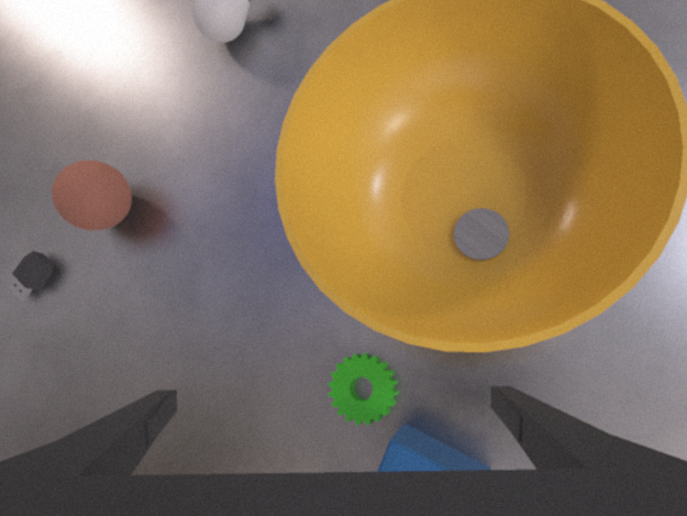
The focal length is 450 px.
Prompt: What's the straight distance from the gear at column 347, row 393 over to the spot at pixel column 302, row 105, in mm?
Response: 130

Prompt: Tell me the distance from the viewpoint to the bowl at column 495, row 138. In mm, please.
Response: 219

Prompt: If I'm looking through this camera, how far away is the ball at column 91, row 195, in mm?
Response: 240

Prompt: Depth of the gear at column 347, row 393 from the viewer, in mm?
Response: 210

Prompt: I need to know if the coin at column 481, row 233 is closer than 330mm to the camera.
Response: yep

